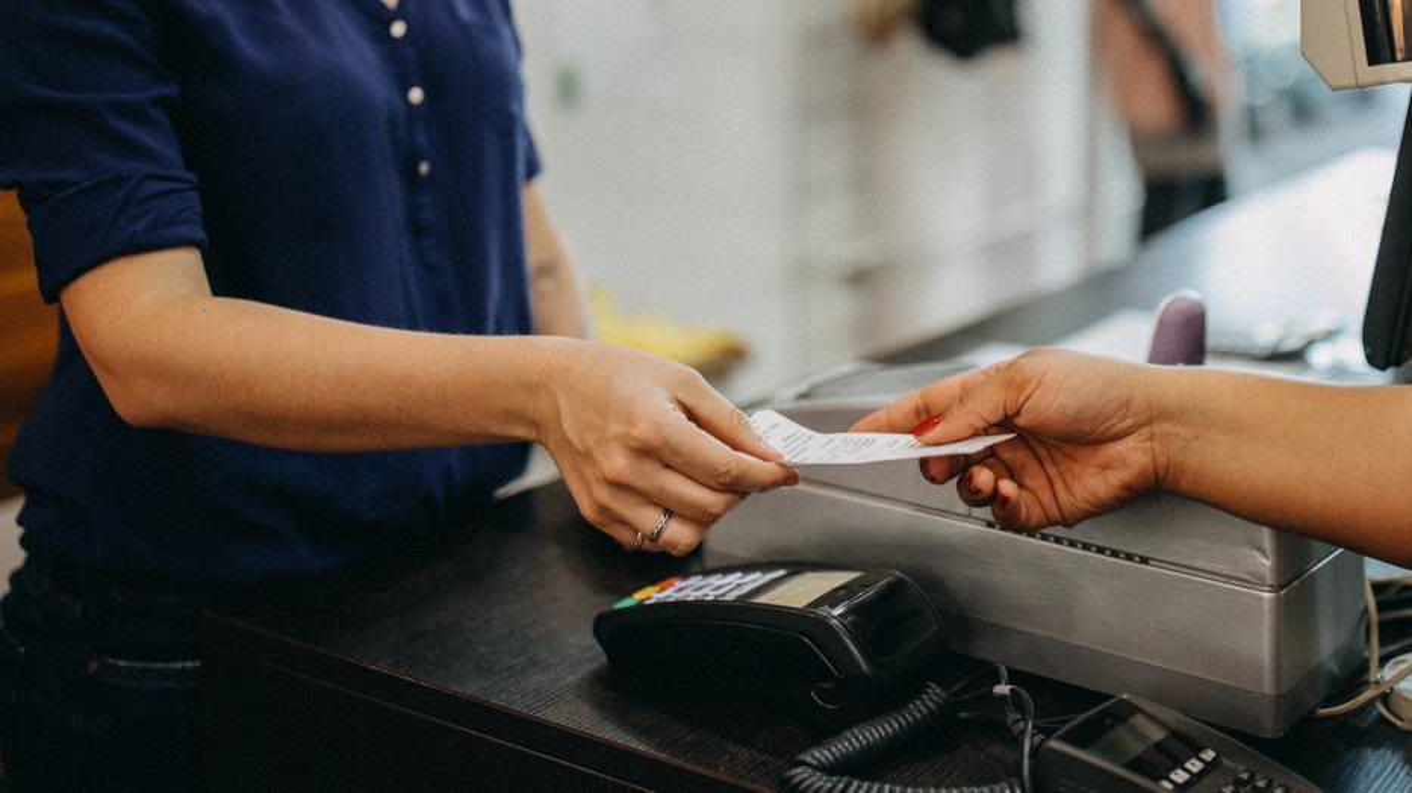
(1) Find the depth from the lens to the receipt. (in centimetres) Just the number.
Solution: 97.9
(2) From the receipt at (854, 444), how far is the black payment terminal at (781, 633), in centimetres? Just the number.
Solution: 9.8
